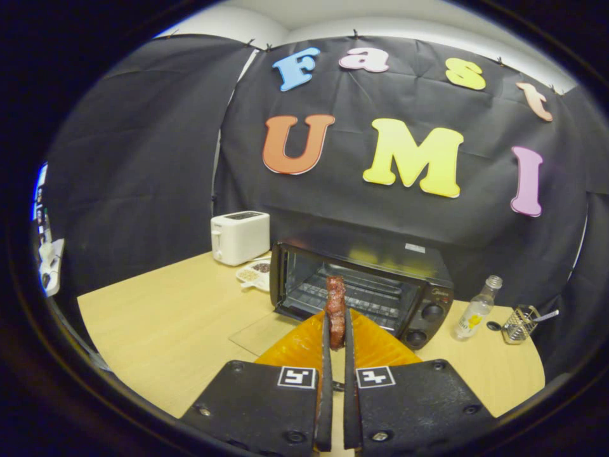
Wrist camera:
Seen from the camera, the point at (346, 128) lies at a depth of 68.4 centimetres.
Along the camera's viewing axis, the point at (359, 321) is 11.3 centimetres out.
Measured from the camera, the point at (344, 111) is 67.0 centimetres away.
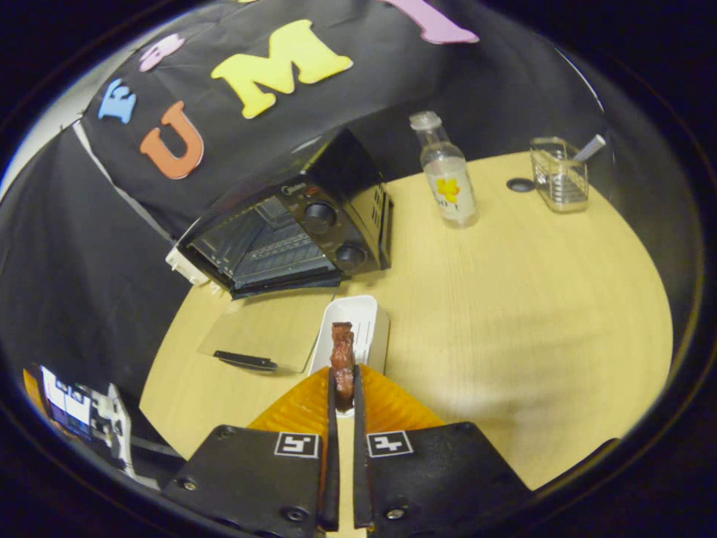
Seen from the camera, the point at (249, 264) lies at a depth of 50.4 centimetres.
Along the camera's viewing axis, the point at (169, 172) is 61.3 centimetres out.
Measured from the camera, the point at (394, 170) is 60.2 centimetres away.
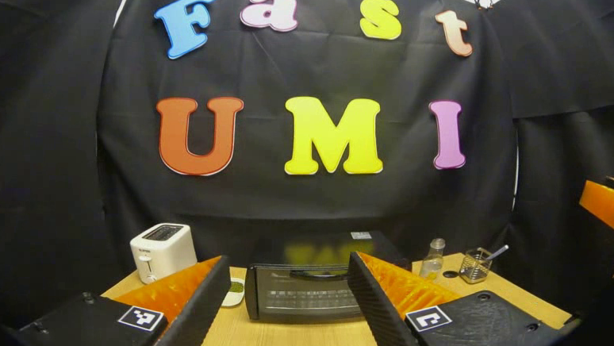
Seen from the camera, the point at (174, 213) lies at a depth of 75.9 centimetres.
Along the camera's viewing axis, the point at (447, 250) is 85.6 centimetres out.
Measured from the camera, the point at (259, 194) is 78.4 centimetres away.
